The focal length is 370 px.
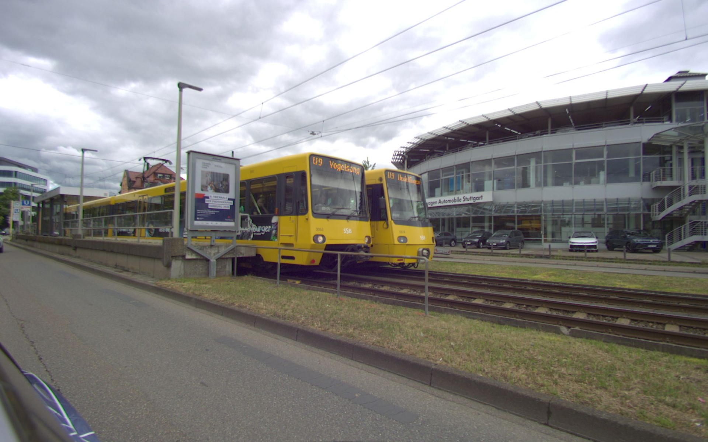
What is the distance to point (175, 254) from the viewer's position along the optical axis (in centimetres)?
921

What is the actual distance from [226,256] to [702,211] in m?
33.0

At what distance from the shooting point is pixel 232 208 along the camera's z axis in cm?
1020

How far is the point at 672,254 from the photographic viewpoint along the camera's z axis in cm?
2356

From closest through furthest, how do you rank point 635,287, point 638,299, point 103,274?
point 638,299
point 635,287
point 103,274

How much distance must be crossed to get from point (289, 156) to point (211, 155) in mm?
2072

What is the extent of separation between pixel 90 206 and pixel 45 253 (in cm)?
601

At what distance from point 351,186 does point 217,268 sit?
4.54 metres

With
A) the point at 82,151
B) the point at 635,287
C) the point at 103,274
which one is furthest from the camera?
the point at 82,151

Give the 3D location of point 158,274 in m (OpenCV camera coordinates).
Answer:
(-4.98, 1.39, 9.67)

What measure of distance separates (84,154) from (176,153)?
1142 centimetres

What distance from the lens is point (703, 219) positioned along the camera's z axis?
2636 cm

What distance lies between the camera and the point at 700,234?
28.2 m

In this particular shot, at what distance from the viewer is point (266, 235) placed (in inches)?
418

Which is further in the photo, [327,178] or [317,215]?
[327,178]

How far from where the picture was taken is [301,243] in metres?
9.72

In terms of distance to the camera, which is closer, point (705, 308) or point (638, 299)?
point (705, 308)

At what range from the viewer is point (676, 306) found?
7.35 metres

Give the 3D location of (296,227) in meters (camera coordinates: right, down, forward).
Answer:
(-1.40, 0.21, 9.86)

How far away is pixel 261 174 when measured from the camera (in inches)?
436

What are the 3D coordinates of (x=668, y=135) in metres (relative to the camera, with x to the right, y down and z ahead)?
(23.55, -6.04, 27.06)

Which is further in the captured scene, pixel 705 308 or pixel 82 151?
pixel 82 151

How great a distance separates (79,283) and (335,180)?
7505mm
